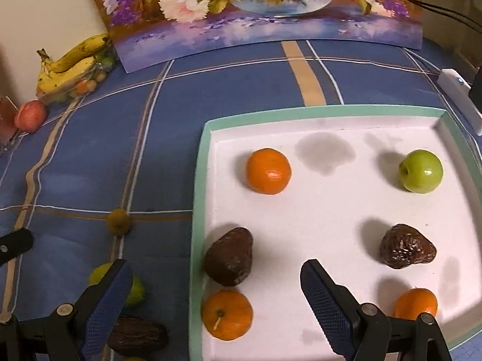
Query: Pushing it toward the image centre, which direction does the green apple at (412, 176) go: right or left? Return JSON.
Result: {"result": "left"}
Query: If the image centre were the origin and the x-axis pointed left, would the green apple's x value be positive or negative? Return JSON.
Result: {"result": "negative"}
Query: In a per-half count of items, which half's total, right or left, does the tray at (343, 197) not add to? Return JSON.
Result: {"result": "left"}
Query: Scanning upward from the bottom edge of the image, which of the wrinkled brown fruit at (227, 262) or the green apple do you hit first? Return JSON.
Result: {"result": "the wrinkled brown fruit"}
